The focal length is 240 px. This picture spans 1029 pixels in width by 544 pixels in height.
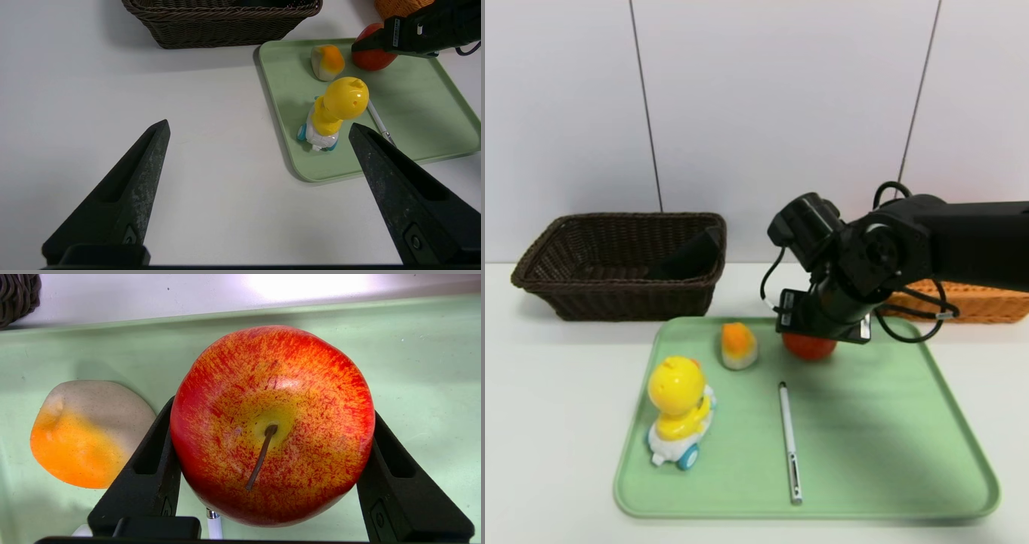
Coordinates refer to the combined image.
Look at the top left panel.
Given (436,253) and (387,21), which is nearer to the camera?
(436,253)

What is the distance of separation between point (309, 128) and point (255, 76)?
0.138m

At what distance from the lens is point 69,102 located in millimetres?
349

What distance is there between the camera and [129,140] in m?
0.337

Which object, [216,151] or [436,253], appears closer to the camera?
[436,253]

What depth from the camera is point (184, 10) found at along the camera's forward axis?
31.9cm

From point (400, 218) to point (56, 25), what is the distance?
532 millimetres

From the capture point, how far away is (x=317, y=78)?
0.431m

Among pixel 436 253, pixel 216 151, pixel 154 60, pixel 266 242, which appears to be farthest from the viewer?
pixel 154 60

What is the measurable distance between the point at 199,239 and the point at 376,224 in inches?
9.63

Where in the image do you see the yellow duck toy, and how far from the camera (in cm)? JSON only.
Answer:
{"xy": [338, 105], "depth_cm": 29.1}

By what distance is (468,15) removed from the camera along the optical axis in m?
0.289

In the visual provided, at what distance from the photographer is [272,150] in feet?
1.189

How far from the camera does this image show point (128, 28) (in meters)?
0.424

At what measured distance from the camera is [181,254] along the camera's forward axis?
0.287 metres

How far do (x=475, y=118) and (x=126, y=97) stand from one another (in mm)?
615

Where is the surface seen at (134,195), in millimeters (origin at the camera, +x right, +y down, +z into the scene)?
(-36, 20, 81)

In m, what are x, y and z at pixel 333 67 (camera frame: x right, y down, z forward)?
(0.157, -0.115, 0.406)
